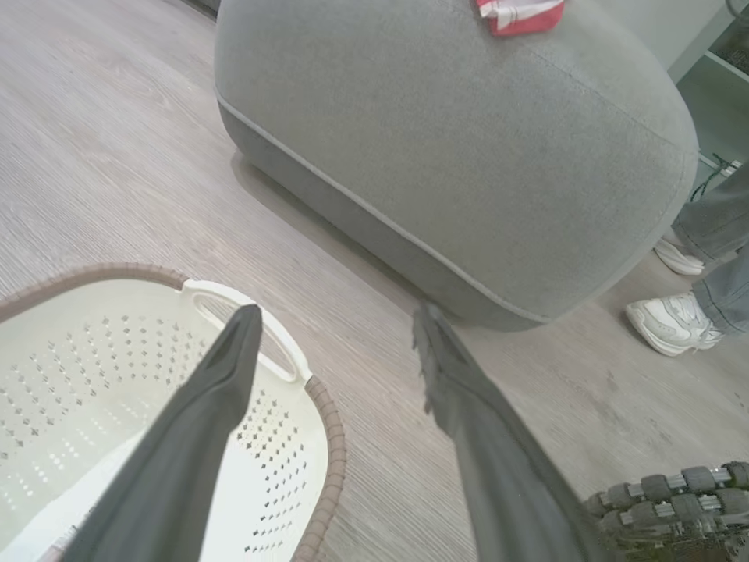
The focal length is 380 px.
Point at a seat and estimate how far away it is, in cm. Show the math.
Pixel: (445, 157)
Edges: (254, 165), (696, 165)
Span in pixels = 696 - 254 = 442 px
Actual span ≈ 52.7 cm
Depth = focal length · actual span / span in pixels = 380 · 52.7 / 442 = 45.3 cm
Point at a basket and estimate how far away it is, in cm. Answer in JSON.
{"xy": [8, 390], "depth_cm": 25.2}
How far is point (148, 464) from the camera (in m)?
0.063
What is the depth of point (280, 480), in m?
0.302
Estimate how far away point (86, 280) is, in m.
0.262
